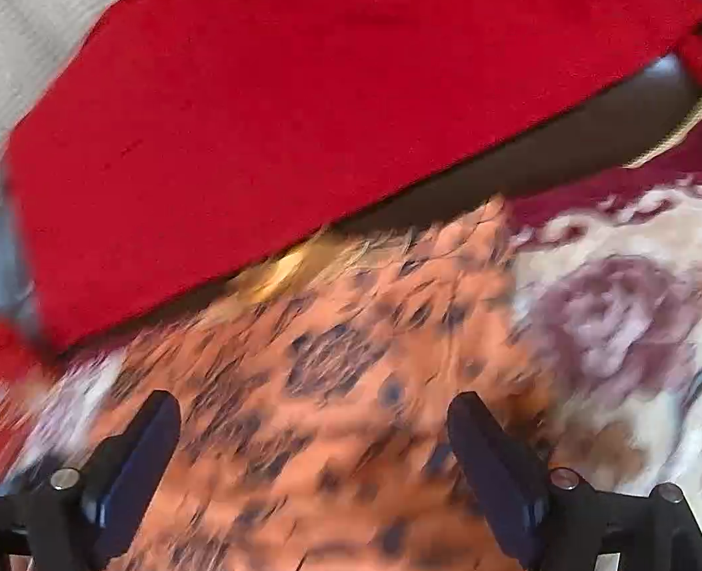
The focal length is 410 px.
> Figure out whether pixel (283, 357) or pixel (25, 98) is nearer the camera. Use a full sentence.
Of pixel (25, 98) and pixel (283, 357), the one in front from the camera's view is pixel (283, 357).
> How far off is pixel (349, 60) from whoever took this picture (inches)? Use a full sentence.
In camera coordinates, pixel (349, 60) has a depth of 17.5 in.
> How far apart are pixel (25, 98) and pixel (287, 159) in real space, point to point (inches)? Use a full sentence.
Pixel (287, 159) lies at a distance from pixel (25, 98) of about 35.9 in.
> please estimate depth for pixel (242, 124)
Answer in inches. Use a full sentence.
Relative to the camera, pixel (242, 124) sits at a depth of 19.8 in.
